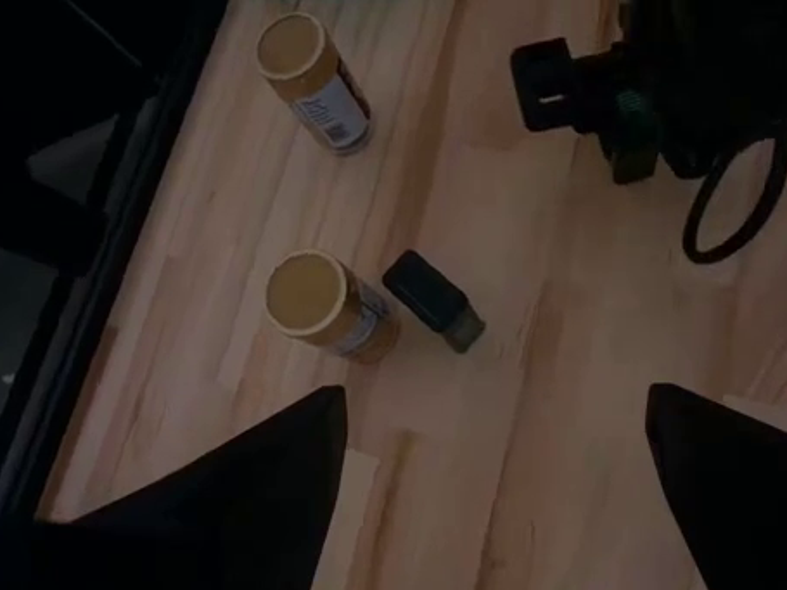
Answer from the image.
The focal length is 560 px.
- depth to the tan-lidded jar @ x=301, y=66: 40.3 cm.
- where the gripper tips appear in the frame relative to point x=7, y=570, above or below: Above.
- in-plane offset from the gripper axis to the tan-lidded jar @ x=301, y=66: 11.9 cm left / 8.8 cm up.
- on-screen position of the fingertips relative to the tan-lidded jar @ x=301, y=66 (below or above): Below.
